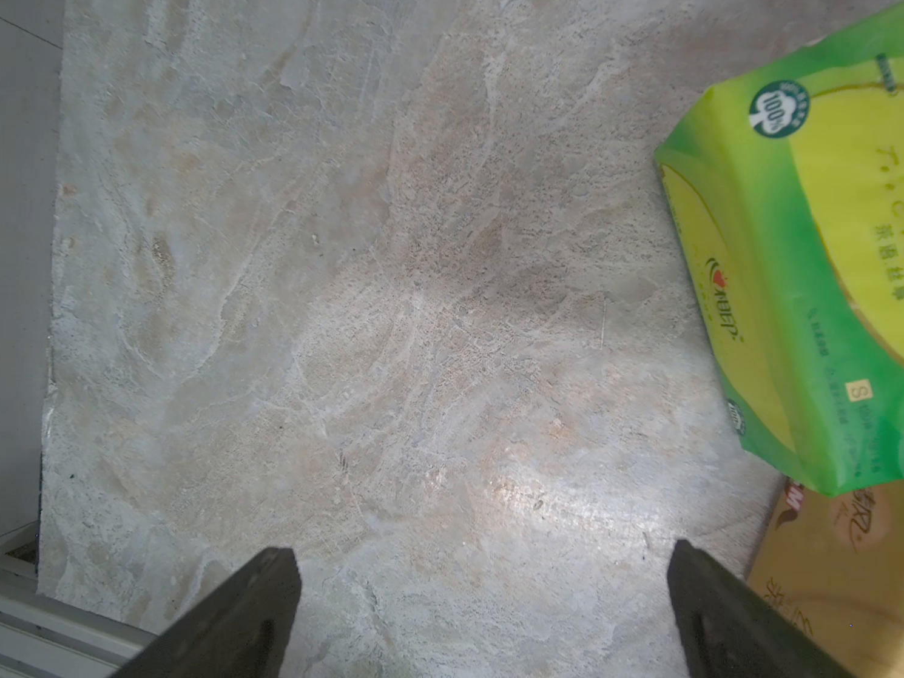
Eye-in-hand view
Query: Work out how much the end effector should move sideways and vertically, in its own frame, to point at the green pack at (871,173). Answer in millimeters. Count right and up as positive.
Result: [109, 73]
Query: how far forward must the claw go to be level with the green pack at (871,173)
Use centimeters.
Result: 6.0
